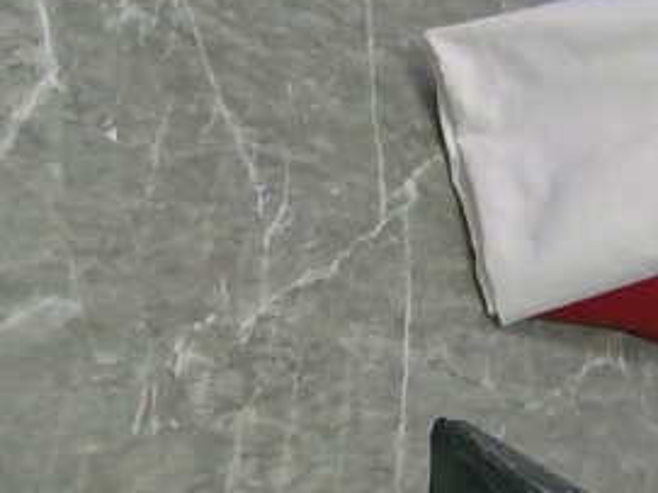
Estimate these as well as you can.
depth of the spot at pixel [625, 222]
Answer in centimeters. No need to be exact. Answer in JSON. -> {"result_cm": 64}
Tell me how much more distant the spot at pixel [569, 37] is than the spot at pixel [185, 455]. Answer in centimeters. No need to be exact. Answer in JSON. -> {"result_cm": 25}
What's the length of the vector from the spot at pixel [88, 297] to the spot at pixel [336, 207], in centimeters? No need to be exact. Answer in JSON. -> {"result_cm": 20}
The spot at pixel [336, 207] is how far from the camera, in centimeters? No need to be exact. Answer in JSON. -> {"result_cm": 59}
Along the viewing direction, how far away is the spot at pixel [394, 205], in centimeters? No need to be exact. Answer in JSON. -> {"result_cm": 63}
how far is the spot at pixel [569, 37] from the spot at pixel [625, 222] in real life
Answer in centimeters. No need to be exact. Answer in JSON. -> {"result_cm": 13}
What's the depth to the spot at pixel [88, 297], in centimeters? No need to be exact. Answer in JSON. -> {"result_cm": 43}
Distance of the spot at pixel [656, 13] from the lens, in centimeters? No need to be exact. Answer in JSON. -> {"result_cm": 65}
